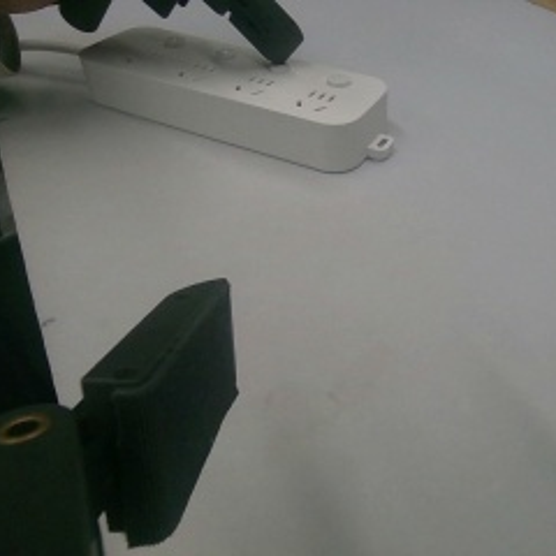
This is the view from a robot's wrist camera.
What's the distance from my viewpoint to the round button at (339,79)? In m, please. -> Approximately 0.306 meters.
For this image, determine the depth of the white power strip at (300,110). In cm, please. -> Approximately 28.1 centimeters.
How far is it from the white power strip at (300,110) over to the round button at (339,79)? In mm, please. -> Approximately 42 millimeters.
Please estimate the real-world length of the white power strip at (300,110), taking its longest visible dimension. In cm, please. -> Approximately 20.0 centimeters.
